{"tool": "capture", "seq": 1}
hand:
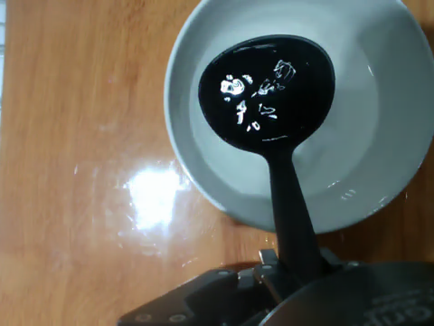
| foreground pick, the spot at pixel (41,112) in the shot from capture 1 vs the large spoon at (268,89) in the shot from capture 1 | The large spoon at (268,89) in the shot from capture 1. |
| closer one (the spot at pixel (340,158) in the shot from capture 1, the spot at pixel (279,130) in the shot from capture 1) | The spot at pixel (279,130) in the shot from capture 1. |
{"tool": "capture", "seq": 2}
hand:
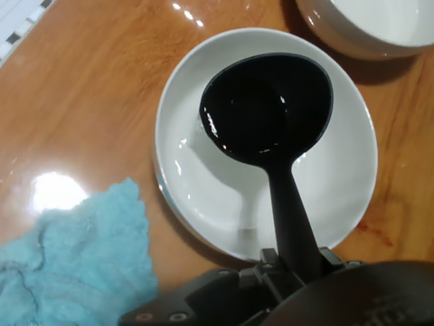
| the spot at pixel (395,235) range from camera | 41.9 cm. |
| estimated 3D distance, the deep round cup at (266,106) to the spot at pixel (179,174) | 12.5 cm. |
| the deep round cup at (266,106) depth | 24.7 cm. |
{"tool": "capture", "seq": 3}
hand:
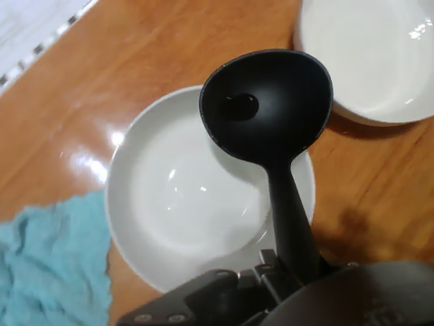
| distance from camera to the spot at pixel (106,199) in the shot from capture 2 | 34.4 cm. |
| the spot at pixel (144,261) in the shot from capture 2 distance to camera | 34.1 cm. |
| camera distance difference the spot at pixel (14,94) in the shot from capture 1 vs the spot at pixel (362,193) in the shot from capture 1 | 7.3 cm. |
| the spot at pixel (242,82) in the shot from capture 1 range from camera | 23.1 cm. |
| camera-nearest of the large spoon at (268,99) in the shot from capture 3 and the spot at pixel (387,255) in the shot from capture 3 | The large spoon at (268,99) in the shot from capture 3. |
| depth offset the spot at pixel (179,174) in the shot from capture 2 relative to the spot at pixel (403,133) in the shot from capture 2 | -10.1 cm. |
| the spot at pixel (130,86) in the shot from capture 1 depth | 37.5 cm. |
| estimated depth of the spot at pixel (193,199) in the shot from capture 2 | 34.8 cm. |
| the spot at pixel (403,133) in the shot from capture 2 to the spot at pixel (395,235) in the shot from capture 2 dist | 11.2 cm. |
